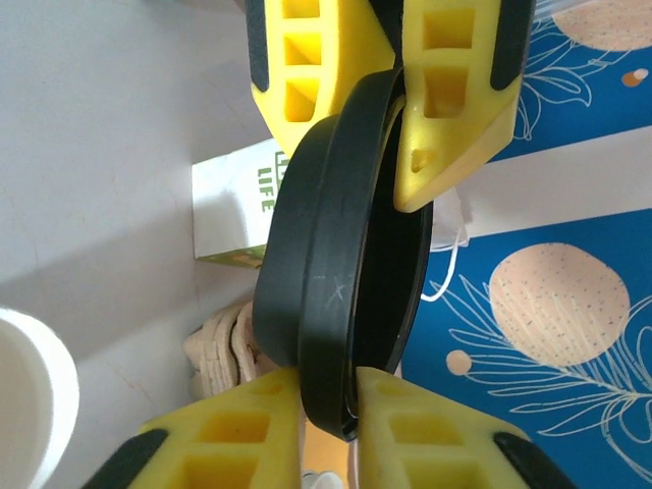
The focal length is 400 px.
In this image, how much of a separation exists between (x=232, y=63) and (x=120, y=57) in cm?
20.8

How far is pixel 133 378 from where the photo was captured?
339 millimetres

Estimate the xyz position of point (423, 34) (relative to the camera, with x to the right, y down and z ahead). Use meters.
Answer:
(0.021, -0.045, 0.086)

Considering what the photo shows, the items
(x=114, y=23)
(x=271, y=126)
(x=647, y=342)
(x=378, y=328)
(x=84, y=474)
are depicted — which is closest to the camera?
(x=271, y=126)

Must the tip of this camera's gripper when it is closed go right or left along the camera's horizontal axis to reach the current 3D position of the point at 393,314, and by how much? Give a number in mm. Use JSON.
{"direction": "right", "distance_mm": 23}

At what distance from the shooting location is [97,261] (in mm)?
327

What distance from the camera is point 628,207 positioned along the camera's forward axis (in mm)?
554

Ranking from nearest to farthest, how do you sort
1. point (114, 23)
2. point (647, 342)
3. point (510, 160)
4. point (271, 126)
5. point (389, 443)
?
point (389, 443)
point (271, 126)
point (114, 23)
point (647, 342)
point (510, 160)

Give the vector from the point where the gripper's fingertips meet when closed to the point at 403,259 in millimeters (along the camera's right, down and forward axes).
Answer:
(27, -28, 51)

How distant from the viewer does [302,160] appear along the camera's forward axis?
8.8 cm

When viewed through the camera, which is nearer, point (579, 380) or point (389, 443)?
point (389, 443)

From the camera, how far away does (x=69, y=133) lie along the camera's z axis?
1.063 feet

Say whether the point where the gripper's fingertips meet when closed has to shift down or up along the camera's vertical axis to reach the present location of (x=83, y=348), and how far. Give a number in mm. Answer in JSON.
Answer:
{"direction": "down", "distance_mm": 46}

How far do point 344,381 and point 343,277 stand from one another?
0.068 ft

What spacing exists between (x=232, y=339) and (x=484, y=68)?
0.32 meters

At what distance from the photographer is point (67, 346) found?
0.29m

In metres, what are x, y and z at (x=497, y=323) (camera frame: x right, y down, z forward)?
(0.254, 0.115, 0.582)

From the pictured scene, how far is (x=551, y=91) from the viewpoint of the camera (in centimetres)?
64.8

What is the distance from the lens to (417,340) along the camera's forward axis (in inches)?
24.57

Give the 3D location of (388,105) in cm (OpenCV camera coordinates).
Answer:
(1.3, -2.8, 8.0)

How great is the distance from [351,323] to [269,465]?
0.083 feet

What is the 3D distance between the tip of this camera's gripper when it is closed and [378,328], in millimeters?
47

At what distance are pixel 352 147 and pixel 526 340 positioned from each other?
22.83 inches

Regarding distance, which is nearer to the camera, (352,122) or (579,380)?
(352,122)

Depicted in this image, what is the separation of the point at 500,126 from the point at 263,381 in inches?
2.97

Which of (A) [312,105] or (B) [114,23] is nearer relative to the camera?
(A) [312,105]

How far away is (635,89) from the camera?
59.5cm
